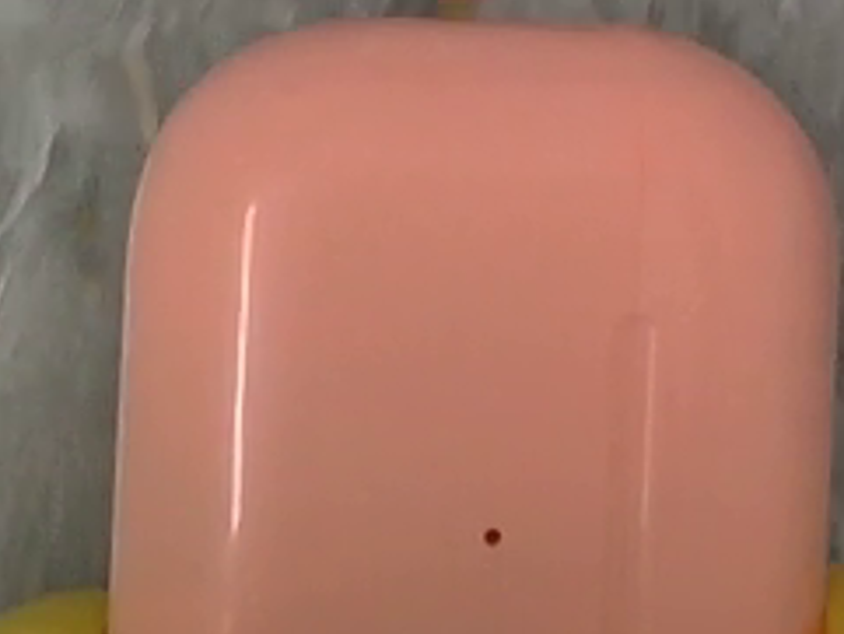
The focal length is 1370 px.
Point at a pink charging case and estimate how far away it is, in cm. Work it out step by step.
Location: (481, 387)
Edges: (121, 491), (825, 521)
Size in pixels = sqrt((825 - 121)**2 + (521 - 491)**2) = 705 px
Actual size ~ 4.2 cm
Distance from the camera = focal length * actual size / size in pixels = 1370 * 4.2 / 705 = 8.2 cm
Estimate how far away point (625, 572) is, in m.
0.08
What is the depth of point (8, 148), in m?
0.10
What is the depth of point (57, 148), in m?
0.10
